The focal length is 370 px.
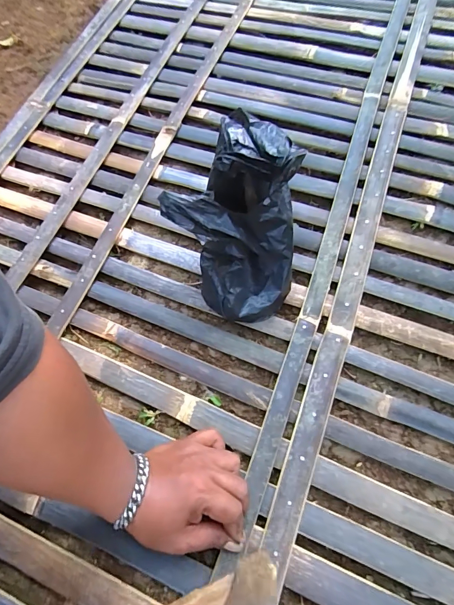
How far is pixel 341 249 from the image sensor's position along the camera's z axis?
521mm

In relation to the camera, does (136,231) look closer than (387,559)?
No

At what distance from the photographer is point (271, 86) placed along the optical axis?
0.653m

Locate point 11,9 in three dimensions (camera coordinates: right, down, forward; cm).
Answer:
(-49.9, -67.7, 80.1)

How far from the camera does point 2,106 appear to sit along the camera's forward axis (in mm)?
682

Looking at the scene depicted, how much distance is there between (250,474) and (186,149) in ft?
1.602

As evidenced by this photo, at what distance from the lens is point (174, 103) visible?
25.47 inches

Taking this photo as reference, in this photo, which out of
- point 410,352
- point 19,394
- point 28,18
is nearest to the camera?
point 19,394

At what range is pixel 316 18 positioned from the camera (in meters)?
0.721

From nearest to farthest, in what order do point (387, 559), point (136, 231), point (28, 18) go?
point (387, 559) → point (136, 231) → point (28, 18)

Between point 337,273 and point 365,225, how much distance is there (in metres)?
0.080

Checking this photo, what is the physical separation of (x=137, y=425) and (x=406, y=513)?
301mm

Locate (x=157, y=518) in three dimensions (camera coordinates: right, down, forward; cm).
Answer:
(-6.5, 19.6, 35.1)

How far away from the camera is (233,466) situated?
400 millimetres

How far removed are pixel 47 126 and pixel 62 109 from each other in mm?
42

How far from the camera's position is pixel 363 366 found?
1.507 feet

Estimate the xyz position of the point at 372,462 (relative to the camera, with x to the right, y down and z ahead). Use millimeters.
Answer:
(160, 175, 431)

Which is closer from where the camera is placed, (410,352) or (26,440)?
(26,440)

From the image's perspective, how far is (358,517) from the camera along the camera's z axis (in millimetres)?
411

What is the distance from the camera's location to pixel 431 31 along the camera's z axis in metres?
0.685

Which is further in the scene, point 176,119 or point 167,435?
point 176,119

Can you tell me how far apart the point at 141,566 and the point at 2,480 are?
0.699ft

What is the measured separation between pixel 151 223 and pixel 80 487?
368 mm
